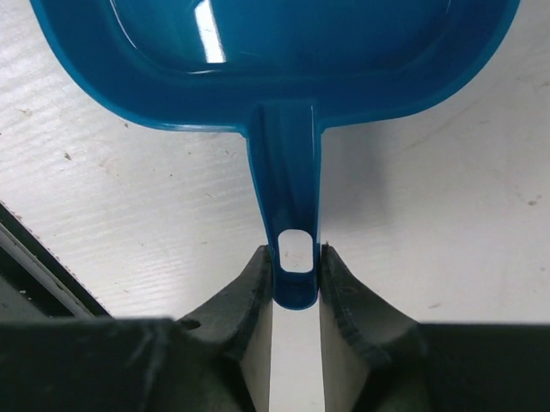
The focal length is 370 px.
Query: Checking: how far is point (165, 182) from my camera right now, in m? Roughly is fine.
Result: 0.15 m
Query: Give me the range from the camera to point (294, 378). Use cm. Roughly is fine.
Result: 24 cm
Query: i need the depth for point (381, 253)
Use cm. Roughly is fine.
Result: 17 cm
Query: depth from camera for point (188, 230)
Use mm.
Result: 166 mm
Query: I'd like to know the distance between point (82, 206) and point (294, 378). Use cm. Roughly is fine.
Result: 16 cm
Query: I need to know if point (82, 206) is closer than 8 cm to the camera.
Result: no
